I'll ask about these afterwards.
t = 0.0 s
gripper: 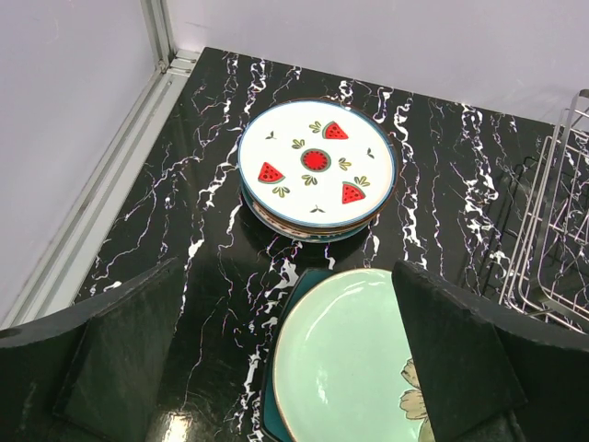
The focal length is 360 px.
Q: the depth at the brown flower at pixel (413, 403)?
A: 34.3 centimetres
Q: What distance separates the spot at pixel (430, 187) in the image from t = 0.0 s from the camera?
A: 55.8 centimetres
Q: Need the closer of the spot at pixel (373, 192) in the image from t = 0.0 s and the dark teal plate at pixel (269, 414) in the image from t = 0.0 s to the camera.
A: The dark teal plate at pixel (269, 414) in the image from t = 0.0 s
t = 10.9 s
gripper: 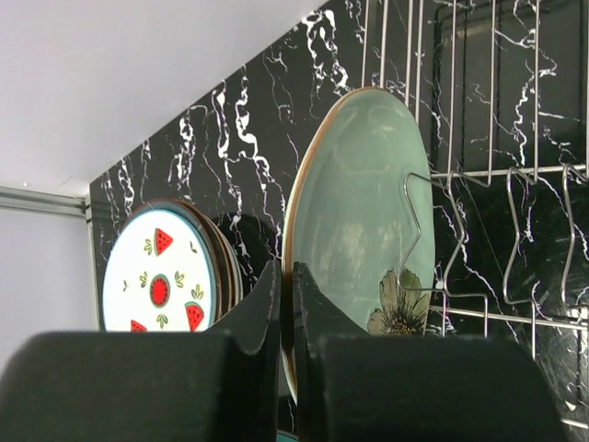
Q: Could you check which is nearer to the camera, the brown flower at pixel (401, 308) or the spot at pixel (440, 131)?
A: The brown flower at pixel (401, 308)
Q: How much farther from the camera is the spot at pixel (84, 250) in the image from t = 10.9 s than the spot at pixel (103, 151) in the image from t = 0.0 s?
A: 15.8 centimetres
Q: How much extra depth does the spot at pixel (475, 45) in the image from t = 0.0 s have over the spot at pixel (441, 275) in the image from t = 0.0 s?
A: 9.3 centimetres
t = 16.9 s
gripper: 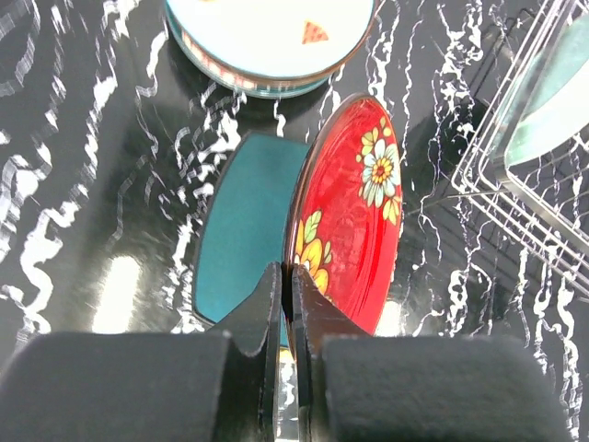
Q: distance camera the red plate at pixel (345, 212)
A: 20.2 centimetres
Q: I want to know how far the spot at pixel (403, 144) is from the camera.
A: 43.0 centimetres
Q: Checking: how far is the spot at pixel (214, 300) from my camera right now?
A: 30.4 centimetres
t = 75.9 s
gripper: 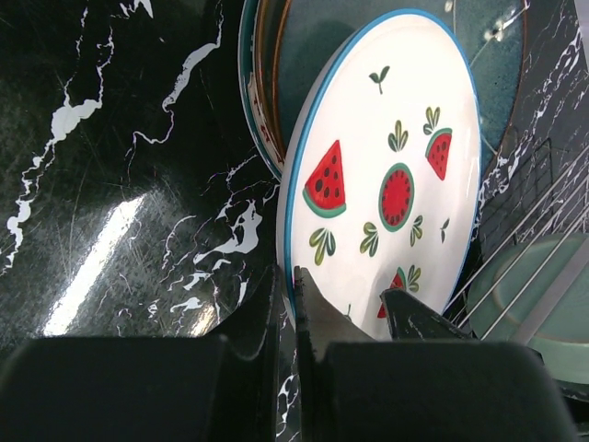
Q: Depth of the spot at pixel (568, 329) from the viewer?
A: 32.5 centimetres
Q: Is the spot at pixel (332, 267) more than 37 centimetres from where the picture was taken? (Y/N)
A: N
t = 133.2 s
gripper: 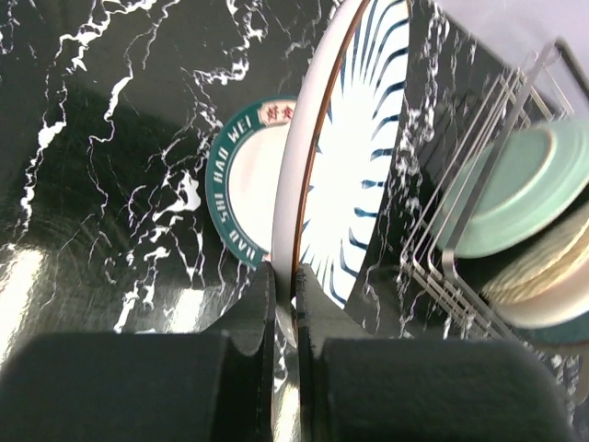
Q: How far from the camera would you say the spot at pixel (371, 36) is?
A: 17.0 centimetres
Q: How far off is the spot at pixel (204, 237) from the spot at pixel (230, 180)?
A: 6.2 centimetres
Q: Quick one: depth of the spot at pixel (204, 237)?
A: 35.9 centimetres
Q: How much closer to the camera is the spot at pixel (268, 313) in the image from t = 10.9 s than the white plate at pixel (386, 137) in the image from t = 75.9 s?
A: 10.6 centimetres
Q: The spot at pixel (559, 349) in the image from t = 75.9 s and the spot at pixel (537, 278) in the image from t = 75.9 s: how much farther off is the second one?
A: 5.4 centimetres
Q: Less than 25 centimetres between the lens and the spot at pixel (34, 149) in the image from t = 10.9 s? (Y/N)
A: N
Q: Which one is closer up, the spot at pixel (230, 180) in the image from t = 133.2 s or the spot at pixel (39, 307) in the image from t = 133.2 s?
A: The spot at pixel (39, 307) in the image from t = 133.2 s
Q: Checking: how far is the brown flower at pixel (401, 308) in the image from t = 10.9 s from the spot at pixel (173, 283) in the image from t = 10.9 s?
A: 27.1 centimetres
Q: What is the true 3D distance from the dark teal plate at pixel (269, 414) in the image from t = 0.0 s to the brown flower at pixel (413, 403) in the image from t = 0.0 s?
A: 13.8 centimetres
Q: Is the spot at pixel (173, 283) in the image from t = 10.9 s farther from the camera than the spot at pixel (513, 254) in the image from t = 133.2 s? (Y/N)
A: Y
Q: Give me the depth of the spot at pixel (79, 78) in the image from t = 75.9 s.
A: 17.6 centimetres
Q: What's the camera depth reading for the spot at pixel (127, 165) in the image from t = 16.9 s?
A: 34.4 centimetres
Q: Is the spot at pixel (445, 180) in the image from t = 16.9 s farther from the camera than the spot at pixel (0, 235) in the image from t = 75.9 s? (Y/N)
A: Y
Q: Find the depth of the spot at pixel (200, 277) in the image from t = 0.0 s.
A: 44.0 centimetres
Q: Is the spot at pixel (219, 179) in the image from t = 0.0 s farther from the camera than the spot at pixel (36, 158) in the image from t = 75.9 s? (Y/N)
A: Y
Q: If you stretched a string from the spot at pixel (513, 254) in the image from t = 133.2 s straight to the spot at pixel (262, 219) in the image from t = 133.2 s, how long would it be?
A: 25.7 centimetres
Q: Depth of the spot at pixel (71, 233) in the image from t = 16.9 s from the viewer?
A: 32.5 centimetres
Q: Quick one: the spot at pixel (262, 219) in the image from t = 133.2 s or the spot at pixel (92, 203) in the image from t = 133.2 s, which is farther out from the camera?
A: The spot at pixel (262, 219) in the image from t = 133.2 s
